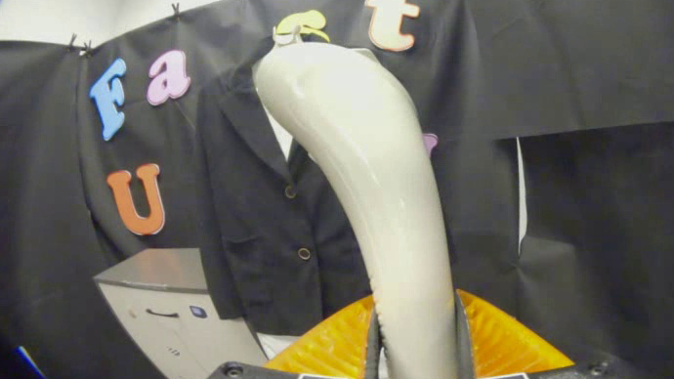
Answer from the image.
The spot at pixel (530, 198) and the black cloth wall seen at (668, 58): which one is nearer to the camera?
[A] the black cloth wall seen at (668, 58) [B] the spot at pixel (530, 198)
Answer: A
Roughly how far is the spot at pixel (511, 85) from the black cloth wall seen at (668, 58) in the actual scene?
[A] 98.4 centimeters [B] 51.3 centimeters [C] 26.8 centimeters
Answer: B
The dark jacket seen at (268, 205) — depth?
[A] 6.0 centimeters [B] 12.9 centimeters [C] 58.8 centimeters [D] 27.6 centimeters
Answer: C
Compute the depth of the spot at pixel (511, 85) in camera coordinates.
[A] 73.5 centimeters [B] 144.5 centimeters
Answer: A
